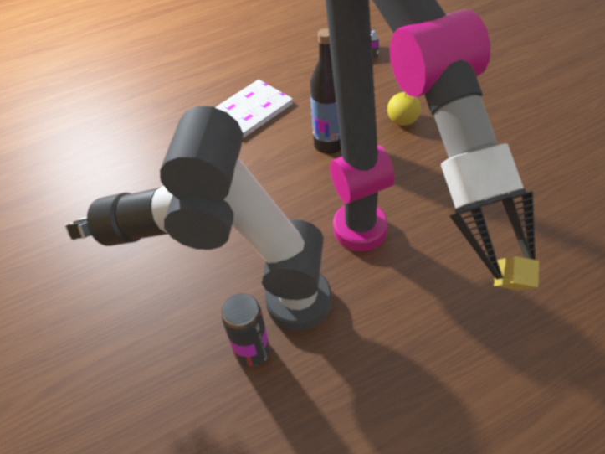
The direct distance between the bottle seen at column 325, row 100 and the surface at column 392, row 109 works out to 0.7ft.
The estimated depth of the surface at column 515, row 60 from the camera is 4.9ft.
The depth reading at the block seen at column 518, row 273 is 2.0ft.
